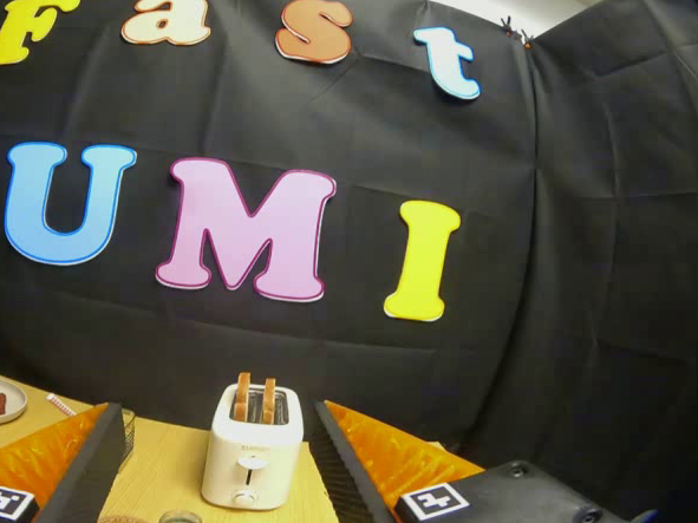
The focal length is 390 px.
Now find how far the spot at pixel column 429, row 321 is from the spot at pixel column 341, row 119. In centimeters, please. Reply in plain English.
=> The estimated distance from the spot at pixel column 429, row 321 to the spot at pixel column 341, row 119 is 53.4 cm.
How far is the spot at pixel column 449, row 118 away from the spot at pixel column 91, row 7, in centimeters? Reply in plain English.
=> A straight line from the spot at pixel column 449, row 118 to the spot at pixel column 91, row 7 would be 101.4 cm long.
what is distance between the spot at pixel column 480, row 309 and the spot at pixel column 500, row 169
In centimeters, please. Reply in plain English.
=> A straight line from the spot at pixel column 480, row 309 to the spot at pixel column 500, row 169 would be 38.1 cm long.
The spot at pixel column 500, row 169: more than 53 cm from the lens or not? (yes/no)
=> Yes
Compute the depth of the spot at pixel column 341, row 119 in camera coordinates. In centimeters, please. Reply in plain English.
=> The depth of the spot at pixel column 341, row 119 is 80.1 cm.
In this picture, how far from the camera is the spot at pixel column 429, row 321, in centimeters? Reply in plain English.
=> The photo places the spot at pixel column 429, row 321 at a depth of 84.0 cm.
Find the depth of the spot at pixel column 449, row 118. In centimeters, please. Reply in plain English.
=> The camera is separated from the spot at pixel column 449, row 118 by 86.2 cm.
